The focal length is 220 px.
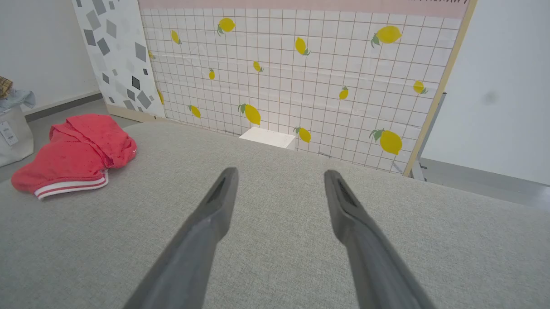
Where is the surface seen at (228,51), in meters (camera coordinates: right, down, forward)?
(-0.199, -0.443, 0.951)

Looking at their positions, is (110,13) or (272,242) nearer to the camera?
(272,242)

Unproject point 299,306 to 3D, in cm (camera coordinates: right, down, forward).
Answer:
(2.3, 14.0, 20.5)

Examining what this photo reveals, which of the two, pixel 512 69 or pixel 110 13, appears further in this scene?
pixel 110 13

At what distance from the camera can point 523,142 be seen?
82.9 cm

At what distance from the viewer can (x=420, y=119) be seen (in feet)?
2.555

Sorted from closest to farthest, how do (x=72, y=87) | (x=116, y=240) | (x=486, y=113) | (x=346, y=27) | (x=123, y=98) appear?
(x=116, y=240), (x=346, y=27), (x=486, y=113), (x=123, y=98), (x=72, y=87)

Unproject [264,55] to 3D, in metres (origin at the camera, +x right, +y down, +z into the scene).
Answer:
(-0.040, -0.398, 0.898)

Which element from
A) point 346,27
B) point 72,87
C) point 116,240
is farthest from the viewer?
point 72,87

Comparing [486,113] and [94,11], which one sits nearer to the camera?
[486,113]

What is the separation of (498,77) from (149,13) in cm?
145.5

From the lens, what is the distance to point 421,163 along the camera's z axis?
102.4cm

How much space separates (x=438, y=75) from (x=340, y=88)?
1.005ft

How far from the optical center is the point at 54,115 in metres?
1.543

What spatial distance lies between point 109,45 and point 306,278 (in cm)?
154.5

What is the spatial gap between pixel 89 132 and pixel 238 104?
0.730 meters

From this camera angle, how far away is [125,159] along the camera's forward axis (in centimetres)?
38.1

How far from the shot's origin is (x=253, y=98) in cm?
101.2

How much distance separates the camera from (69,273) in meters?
0.223

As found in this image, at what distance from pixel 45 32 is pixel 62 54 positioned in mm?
157

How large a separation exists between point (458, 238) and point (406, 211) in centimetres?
6.4

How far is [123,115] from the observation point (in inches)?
57.66

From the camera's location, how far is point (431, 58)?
2.252 feet
